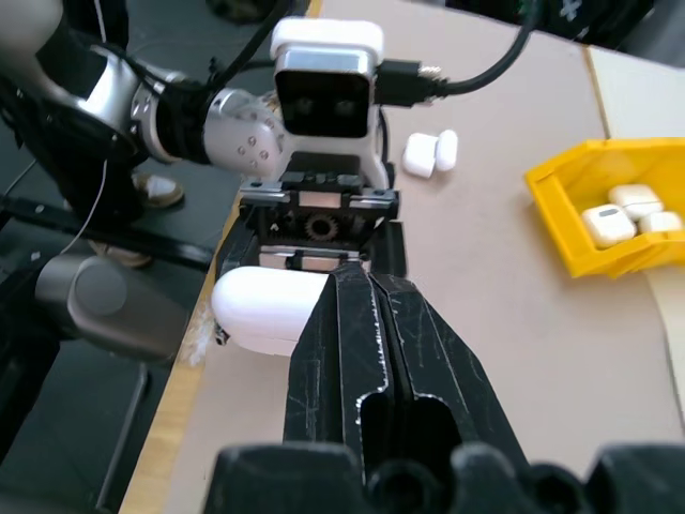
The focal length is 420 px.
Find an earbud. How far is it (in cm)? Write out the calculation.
Pixel: (429, 154)
Opposite edges: (404, 153), (456, 153)
Span in the image = 456 − 404 = 52 px
True span ≈ 5.3 cm
Depth = focal length × true span / span in the image = 420 × 5.3 / 52 = 42.8 cm
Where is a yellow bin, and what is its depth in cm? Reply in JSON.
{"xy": [572, 182], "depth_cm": 43.5}
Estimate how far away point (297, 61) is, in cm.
16.5
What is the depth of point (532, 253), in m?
0.404
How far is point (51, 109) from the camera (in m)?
0.299
